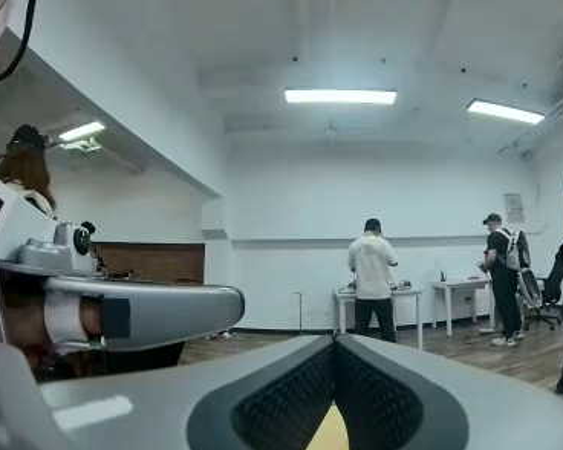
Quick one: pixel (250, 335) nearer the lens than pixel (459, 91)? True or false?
False.
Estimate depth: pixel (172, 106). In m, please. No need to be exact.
~2.3 meters.
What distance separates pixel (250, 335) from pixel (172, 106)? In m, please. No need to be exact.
~3.1 meters.
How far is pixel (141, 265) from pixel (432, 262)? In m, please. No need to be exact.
~4.9 meters.
